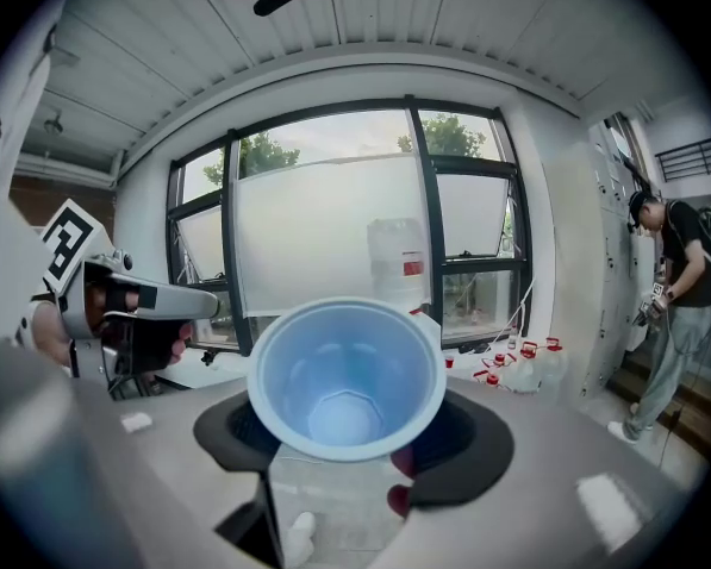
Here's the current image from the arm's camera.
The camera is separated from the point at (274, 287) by 1.5 metres.
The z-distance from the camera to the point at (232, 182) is 1.3 metres.
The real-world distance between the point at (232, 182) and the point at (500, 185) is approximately 2.4 metres.
